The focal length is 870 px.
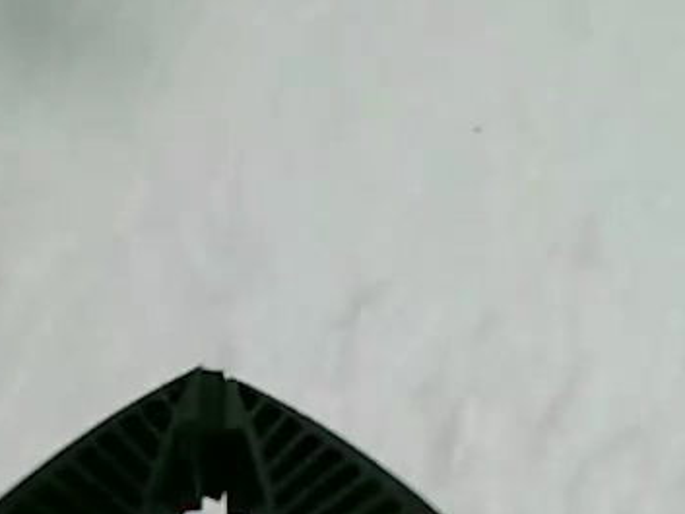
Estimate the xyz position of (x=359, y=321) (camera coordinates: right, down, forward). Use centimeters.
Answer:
(0.4, 1.3, 18.5)

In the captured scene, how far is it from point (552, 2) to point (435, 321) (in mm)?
67

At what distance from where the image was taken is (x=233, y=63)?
16.8cm

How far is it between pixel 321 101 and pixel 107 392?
7.4cm

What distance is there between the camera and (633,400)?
20.0cm

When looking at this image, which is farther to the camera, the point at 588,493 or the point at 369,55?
the point at 588,493

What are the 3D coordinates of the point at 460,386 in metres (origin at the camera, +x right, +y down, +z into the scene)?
(0.025, 0.028, 0.192)

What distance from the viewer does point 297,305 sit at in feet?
0.596

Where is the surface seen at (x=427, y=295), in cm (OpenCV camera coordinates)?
(1.8, 0.8, 18.6)

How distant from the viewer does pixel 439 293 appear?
18.6cm

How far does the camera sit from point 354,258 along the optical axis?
18.1cm

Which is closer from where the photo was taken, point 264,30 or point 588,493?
point 264,30

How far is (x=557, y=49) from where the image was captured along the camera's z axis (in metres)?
0.178

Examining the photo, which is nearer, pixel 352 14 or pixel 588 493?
pixel 352 14

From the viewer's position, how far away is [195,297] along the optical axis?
0.178m

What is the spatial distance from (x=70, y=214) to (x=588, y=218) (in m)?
0.106

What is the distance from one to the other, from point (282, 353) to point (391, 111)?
0.055 meters

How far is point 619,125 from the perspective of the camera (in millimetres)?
184

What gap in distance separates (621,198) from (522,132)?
0.026m

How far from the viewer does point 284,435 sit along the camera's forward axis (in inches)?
4.56

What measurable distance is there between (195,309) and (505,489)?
0.267ft
